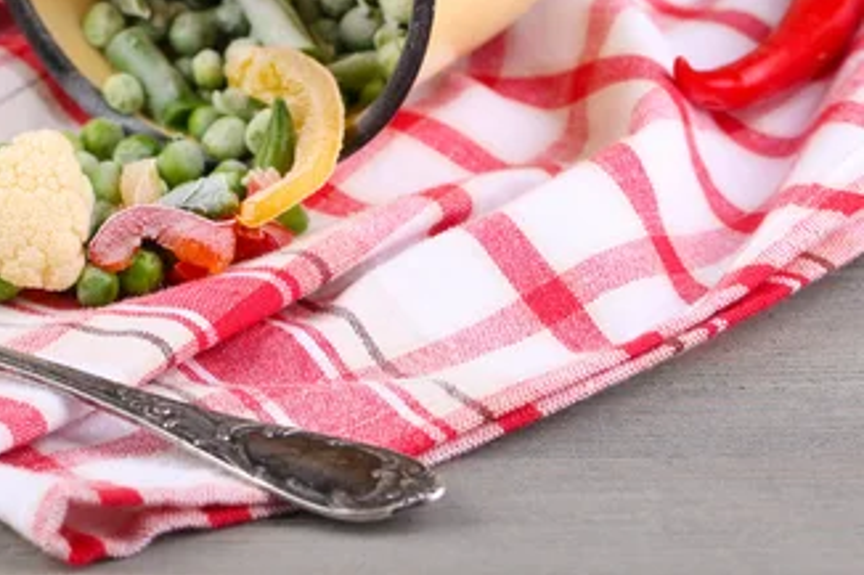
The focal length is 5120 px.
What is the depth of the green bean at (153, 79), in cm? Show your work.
Edge pixels: (118, 31), (184, 120)
Physical span ≈ 2.4 cm
Span in pixels = √((184 - 118)² + (120 - 31)²) = 111 px
Distance = focal length × physical span / span in pixels = 5120 × 2.4 / 111 = 110.7 cm
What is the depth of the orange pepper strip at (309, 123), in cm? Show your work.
Edge pixels: (253, 45), (264, 227)
Physical span ≈ 3.8 cm
Span in pixels = √((264 - 253)² + (227 - 45)²) = 182 px
Distance = focal length × physical span / span in pixels = 5120 × 3.8 / 182 = 106.9 cm
